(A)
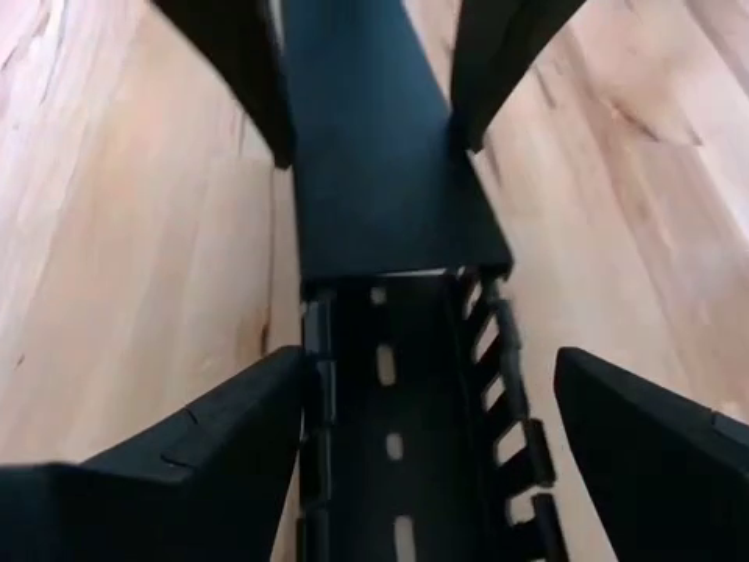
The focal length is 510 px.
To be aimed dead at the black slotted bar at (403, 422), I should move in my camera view down.
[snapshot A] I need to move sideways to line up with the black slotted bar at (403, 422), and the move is 0.7 centimetres left.
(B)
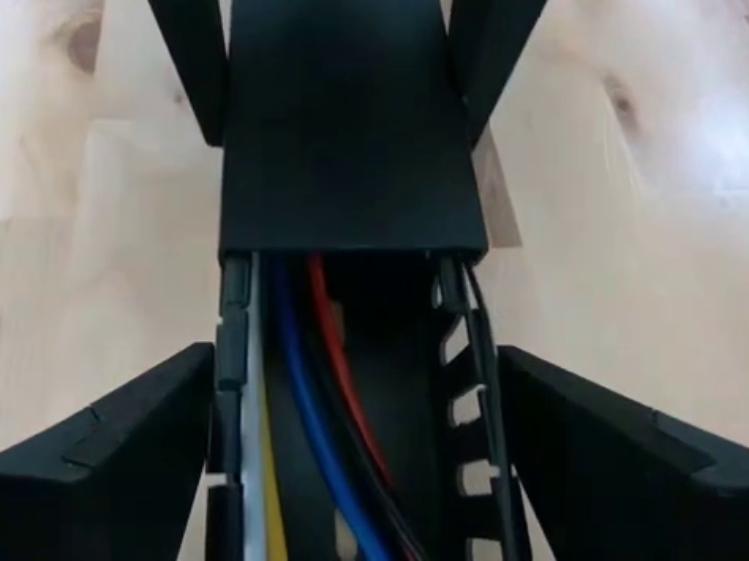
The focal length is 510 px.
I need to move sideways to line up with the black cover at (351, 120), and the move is 0.3 centimetres left.
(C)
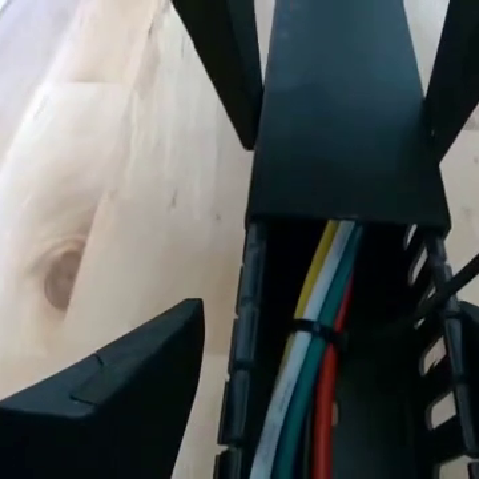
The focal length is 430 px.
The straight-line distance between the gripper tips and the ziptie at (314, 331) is 0.7 centimetres.
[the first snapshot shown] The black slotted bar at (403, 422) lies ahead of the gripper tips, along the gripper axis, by 1.6 centimetres.
